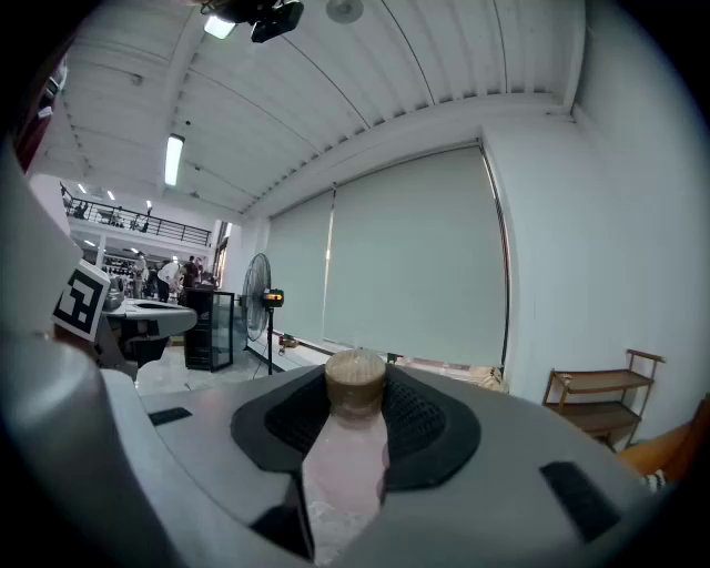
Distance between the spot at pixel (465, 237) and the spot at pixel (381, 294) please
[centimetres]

87.8 centimetres.

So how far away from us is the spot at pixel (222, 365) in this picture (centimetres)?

175.9 centimetres.

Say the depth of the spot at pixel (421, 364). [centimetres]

151.1 centimetres.

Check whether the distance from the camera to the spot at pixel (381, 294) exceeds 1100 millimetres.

Yes.

